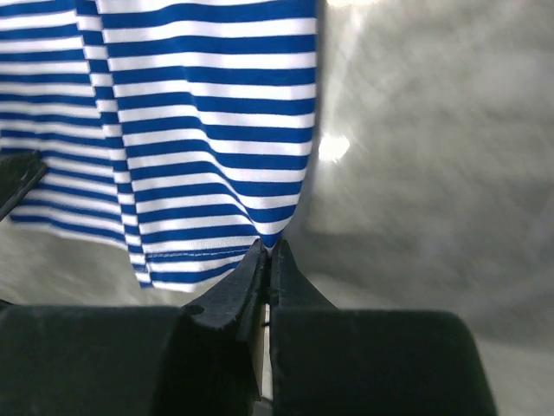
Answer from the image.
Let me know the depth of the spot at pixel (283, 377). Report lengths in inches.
1.2 in.
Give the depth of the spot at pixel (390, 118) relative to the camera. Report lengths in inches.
4.4 in.
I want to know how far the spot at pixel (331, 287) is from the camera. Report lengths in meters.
0.149 m.
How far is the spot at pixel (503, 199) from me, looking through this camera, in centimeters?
10.6 cm.
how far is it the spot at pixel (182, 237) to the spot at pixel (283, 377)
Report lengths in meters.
0.144 m.
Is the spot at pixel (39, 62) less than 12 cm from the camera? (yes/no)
No.
